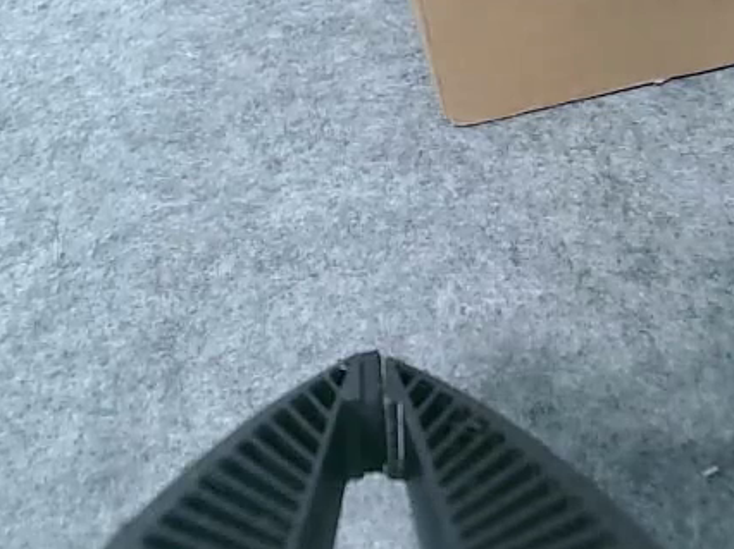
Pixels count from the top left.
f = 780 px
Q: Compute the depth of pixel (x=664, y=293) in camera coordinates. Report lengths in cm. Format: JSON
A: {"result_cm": 19.6}
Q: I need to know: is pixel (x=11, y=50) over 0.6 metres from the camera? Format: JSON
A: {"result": false}
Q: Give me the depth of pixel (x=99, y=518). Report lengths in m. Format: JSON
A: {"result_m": 0.201}
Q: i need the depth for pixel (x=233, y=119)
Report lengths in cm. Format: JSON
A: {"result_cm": 26.5}
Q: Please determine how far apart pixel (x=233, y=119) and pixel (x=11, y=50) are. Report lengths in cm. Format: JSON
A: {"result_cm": 11.1}
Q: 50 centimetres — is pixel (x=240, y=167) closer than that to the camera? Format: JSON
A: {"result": true}
